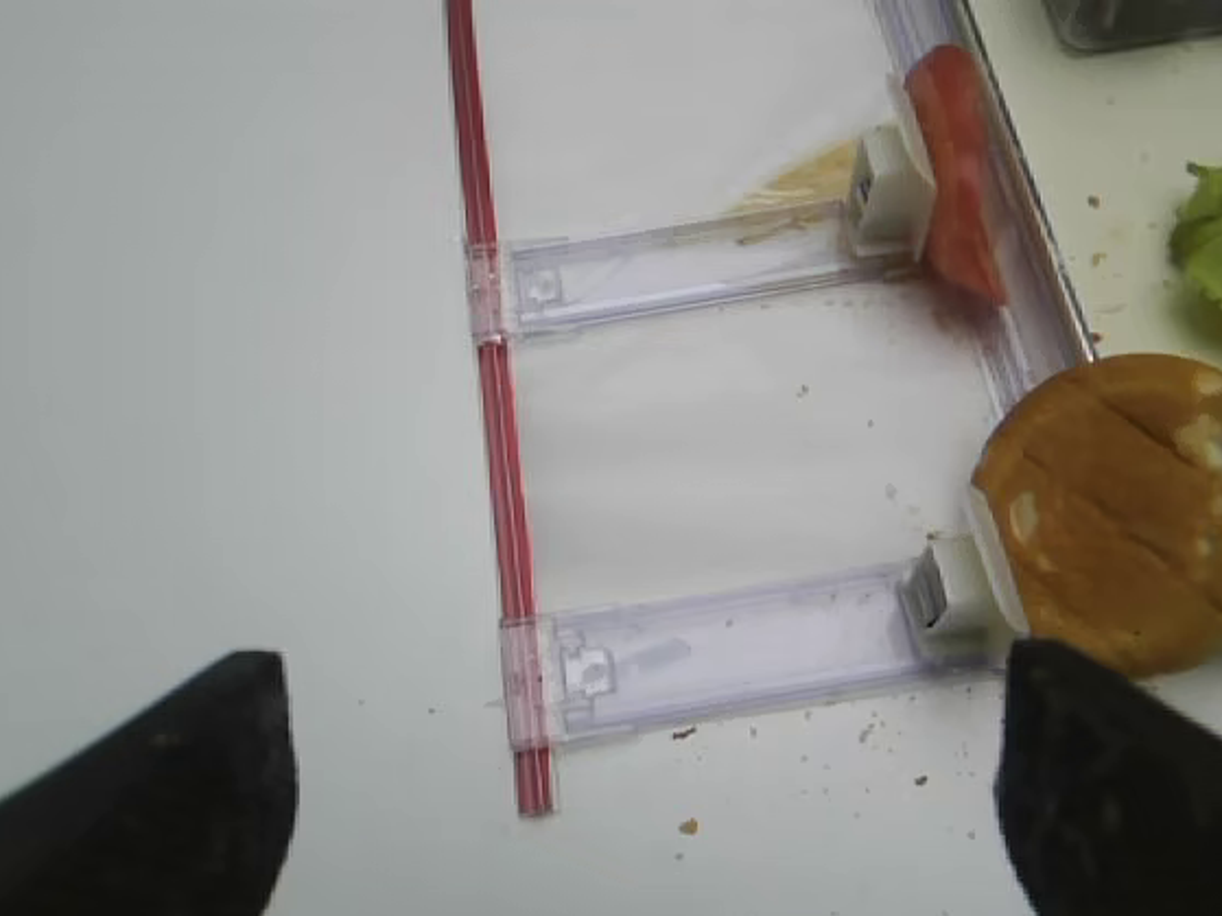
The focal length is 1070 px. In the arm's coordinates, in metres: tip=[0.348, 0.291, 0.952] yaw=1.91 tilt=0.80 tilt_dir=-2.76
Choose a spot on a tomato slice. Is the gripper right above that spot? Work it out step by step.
Tomato slice: at (941, 86)
Spot straight below the gripper: (669, 863)
Offset right in the picture ~ 0.090 m
Offset up in the picture ~ 0.222 m
Picture right, in the arm's axes = (cos(yaw), sin(yaw)) = (cos(1.91), sin(1.91)) = (-0.333, 0.943)
Picture up, in the arm's axes = (-sin(yaw), cos(yaw)) = (-0.943, -0.333)
Move = offset right * picture right + offset up * picture up = 0.090 * (-0.333, 0.943) + 0.222 * (-0.943, -0.333) = (-0.239, 0.011) m
Goal = tip + move = (0.348, 0.291) + (-0.239, 0.011) = (0.109, 0.302) m
Length of the move = sqrt((-0.239)**2 + 0.011**2) = 0.239 m
Lined up (within 0.02 m)? 0.239 >= 0.02, so no
